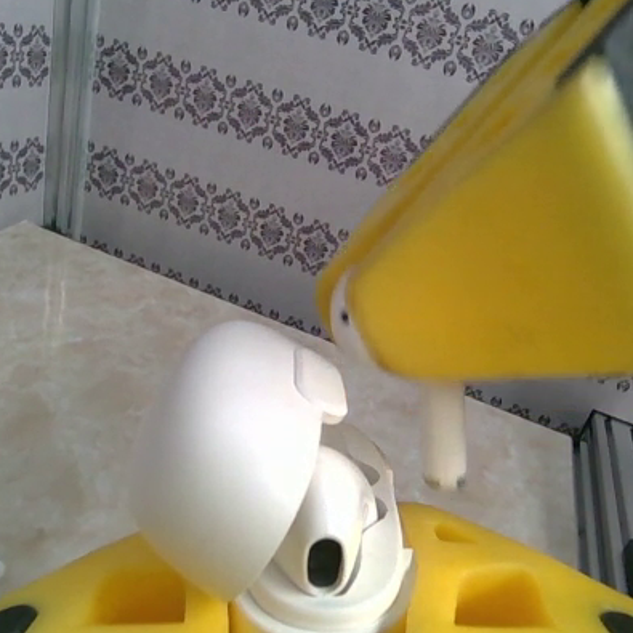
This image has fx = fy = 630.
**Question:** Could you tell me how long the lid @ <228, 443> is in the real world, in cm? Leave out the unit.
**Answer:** 3

